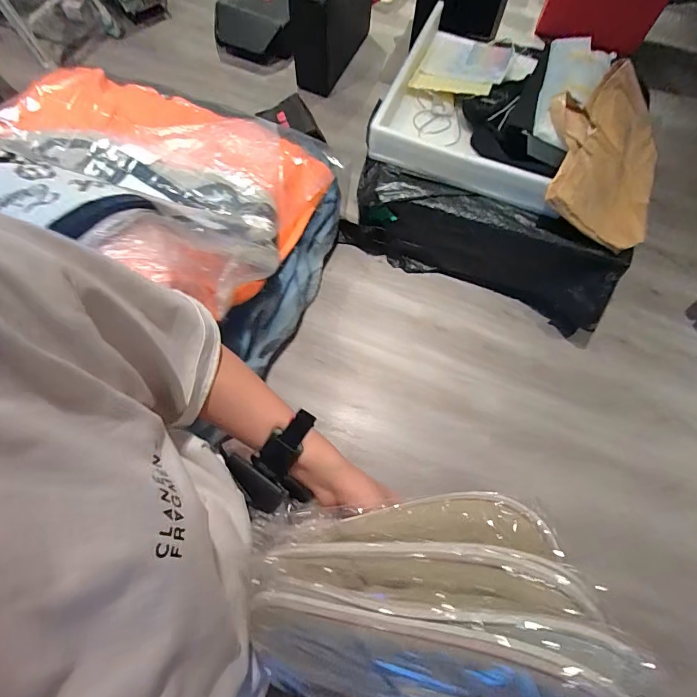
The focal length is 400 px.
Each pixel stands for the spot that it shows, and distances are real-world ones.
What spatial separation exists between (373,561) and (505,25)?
2.801 meters

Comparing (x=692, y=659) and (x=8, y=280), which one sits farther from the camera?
(x=692, y=659)

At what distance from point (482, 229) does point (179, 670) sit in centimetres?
138.4

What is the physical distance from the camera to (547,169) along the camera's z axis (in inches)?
48.99

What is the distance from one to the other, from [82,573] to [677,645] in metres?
1.721

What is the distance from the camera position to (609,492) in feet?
4.449

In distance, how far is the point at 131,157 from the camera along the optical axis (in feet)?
3.929

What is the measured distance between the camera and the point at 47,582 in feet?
0.541

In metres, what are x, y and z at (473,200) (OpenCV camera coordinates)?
(0.413, -0.485, 1.339)

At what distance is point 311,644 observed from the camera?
11.38 inches

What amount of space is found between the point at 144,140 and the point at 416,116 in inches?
36.26

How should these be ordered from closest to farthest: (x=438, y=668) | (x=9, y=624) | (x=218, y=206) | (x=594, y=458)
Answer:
1. (x=9, y=624)
2. (x=438, y=668)
3. (x=218, y=206)
4. (x=594, y=458)

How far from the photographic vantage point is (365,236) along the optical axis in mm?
1559

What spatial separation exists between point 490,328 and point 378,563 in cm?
135.8

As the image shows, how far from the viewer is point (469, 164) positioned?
4.258 feet

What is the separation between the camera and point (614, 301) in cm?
163.3

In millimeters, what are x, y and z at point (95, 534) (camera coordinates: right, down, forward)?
(-117, 86, 185)

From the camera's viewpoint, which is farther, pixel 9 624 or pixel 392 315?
pixel 392 315

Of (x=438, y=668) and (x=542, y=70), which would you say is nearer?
(x=438, y=668)

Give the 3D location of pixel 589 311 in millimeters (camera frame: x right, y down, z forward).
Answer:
(867, -130, 1436)

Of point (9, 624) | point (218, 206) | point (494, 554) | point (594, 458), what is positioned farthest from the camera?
point (594, 458)

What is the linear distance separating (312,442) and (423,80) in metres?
1.597

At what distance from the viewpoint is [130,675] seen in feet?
0.636
